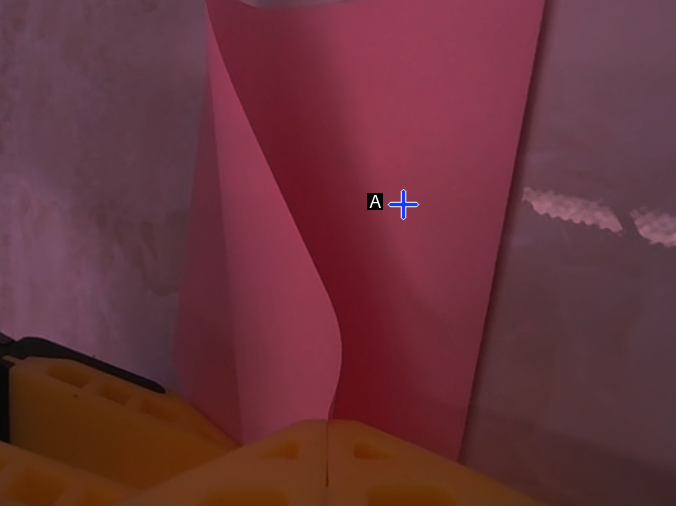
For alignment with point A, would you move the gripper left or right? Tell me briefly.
Right!
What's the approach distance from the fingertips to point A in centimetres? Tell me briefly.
Roughly 2.4 centimetres.
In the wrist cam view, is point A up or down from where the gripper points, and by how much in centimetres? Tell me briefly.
Target offset 3.1 centimetres up.
